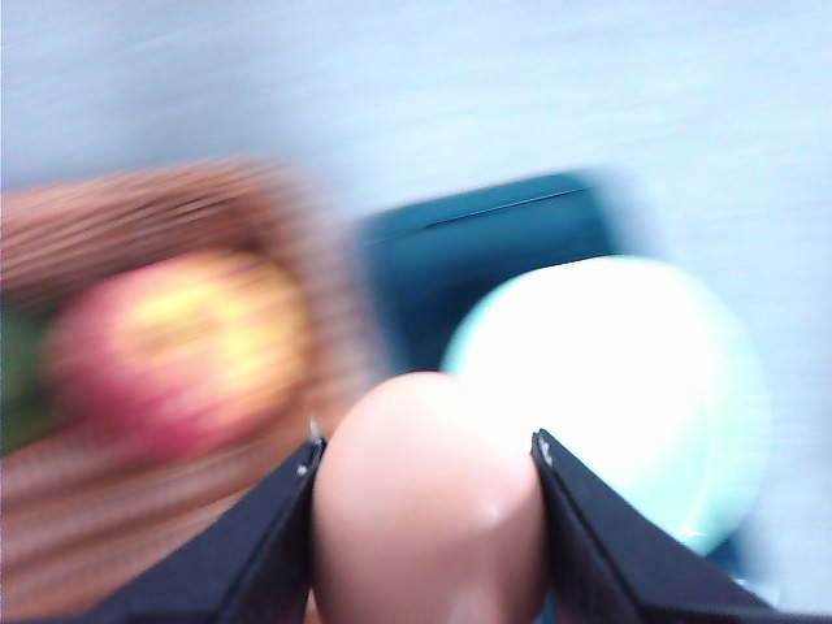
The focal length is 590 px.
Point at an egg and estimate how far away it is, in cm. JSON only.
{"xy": [429, 527], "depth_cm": 9.1}
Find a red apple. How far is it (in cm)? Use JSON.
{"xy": [177, 354], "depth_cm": 19.8}
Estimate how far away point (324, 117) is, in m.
0.325
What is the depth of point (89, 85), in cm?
29.4
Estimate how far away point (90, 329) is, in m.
0.194
